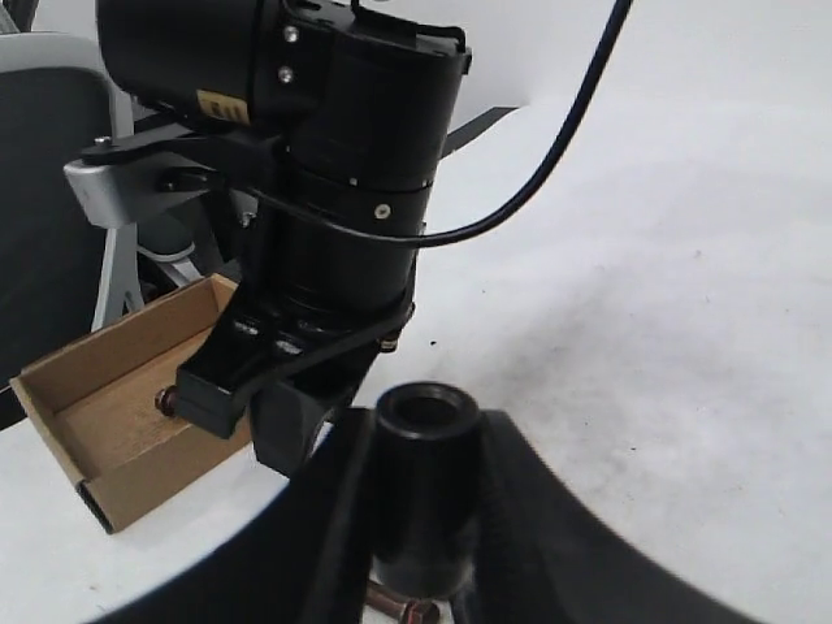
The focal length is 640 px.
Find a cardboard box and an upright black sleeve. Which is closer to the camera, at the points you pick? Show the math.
Cardboard box: at (116, 402), depth ~ 45.8 cm
Upright black sleeve: at (428, 486), depth ~ 10.3 cm
Compare the depths: 10.3 < 45.8
Closer to the camera: upright black sleeve
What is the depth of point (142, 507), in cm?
35.8
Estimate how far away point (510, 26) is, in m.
0.822
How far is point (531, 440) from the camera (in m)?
0.349
